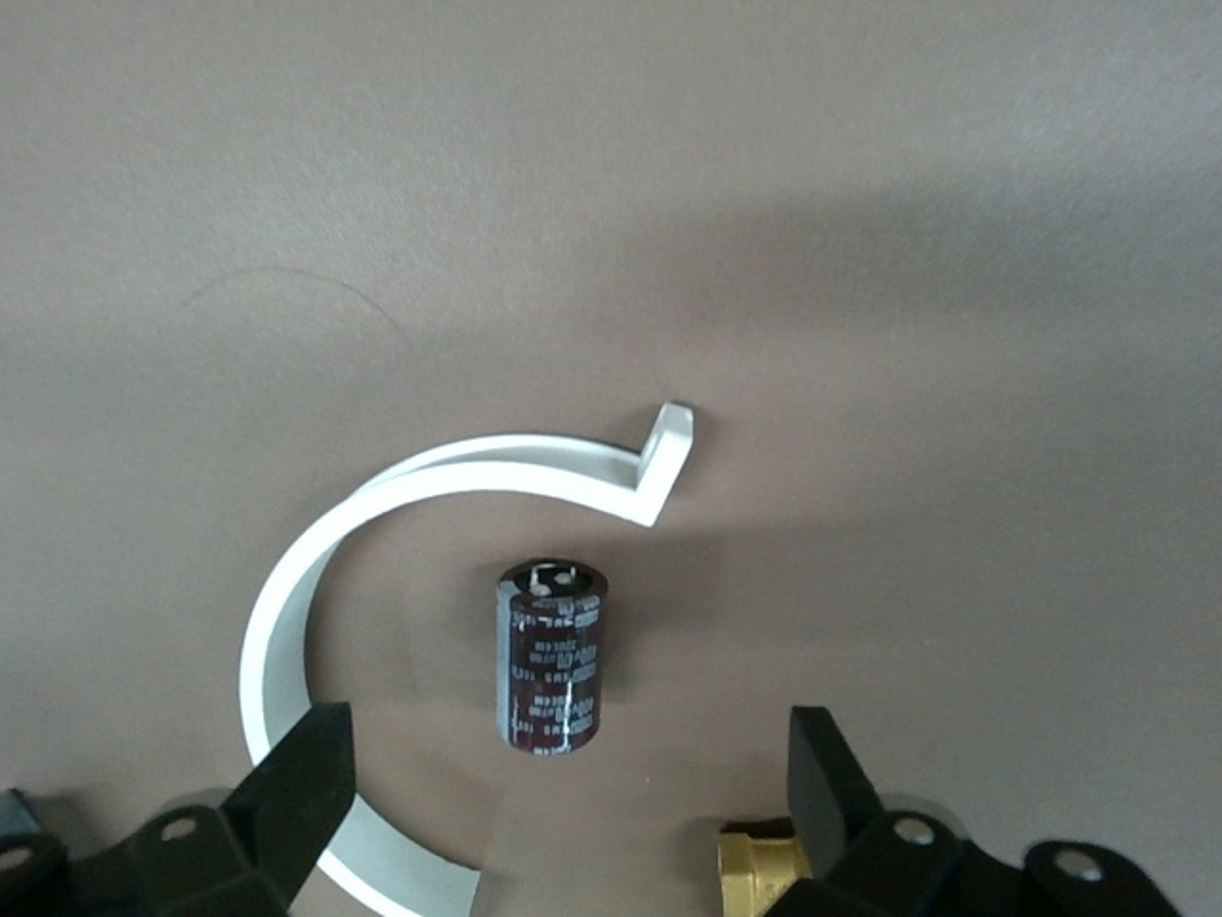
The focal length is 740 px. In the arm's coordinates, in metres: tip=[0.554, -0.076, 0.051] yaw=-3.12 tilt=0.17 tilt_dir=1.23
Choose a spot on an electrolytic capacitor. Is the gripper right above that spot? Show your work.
Electrolytic capacitor: at (550, 658)
Spot straight below the gripper: (585, 671)
Error right in the picture: about -0.008 m
Error up in the picture: about 0.005 m
Picture right, in the arm's axes = (cos(yaw), sin(yaw)) = (cos(-3.12), sin(-3.12)) = (-1.000, -0.022)
Picture up, in the arm's axes = (-sin(yaw), cos(yaw)) = (0.022, -1.000)
Move = error right * picture right + error up * picture up = -0.008 * (-1.000, -0.022) + 0.005 * (0.022, -1.000) = (0.008, -0.005) m
New position = tip + move = (0.554, -0.076) + (0.008, -0.005) = (0.562, -0.081) m
Length of the move = sqrt(0.008^2 + (-0.005)^2) = 0.009 m
Lined up (within 0.02 m)? 0.009 < 0.02, so yes
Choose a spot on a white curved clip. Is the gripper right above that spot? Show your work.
White curved clip: at (480, 469)
Spot straight below the gripper: (585, 671)
Error right in the picture: about -0.024 m
Error up in the picture: about 0.056 m
Picture right, in the arm's axes = (cos(yaw), sin(yaw)) = (cos(-3.12), sin(-3.12)) = (-1.000, -0.022)
Picture up, in the arm's axes = (-sin(yaw), cos(yaw)) = (0.022, -1.000)
Move = error right * picture right + error up * picture up = -0.024 * (-1.000, -0.022) + 0.056 * (0.022, -1.000) = (0.025, -0.055) m
New position = tip + move = (0.554, -0.076) + (0.025, -0.055) = (0.579, -0.131) m
Length of the move = sqrt(0.025^2 + (-0.055)^2) = 0.060 m
Lined up (within 0.02 m)? 0.060 >= 0.02, so no
